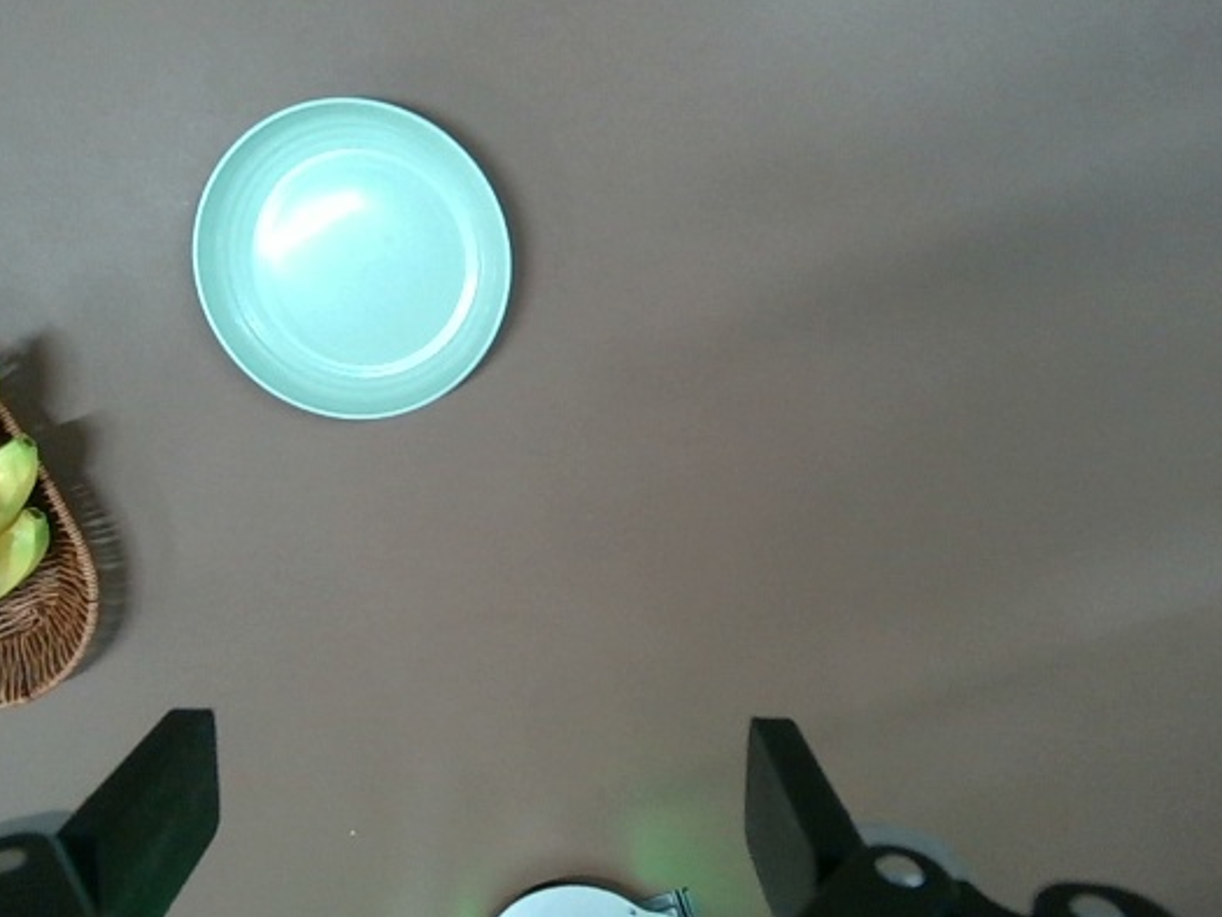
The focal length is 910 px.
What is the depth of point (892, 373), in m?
0.614
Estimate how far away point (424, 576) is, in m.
0.651
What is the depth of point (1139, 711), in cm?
69.5
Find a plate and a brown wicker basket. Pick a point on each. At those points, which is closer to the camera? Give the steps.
Plate: pixel (350, 238), depth ≈ 57.9 cm
Brown wicker basket: pixel (3, 657), depth ≈ 64.9 cm
Depths: 57.9 < 64.9
Closer to the camera: plate
